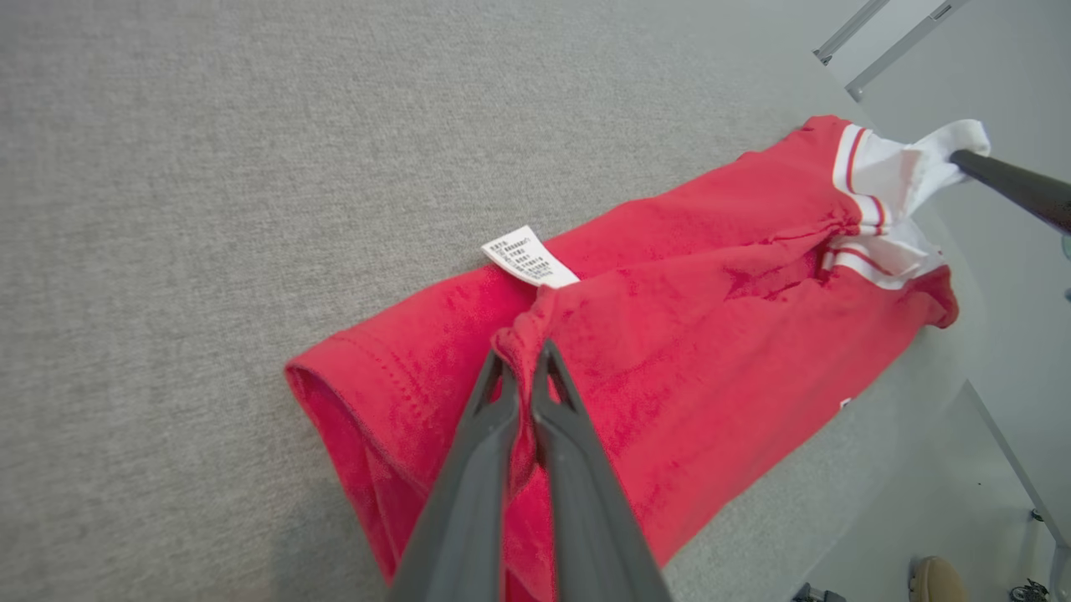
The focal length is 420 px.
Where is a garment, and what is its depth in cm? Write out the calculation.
Position in the image: (695, 276)
Edge pixels: (614, 208), (740, 493)
Apparent size = √((740 − 614)² + (493 − 208)²) = 312 px
Real size ≈ 12.9 cm
Distance = focal length × real size ÷ apparent size = 420 × 12.9 ÷ 312 = 17.4 cm
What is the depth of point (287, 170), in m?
0.14
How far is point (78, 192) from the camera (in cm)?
11.3
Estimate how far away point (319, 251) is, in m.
0.13
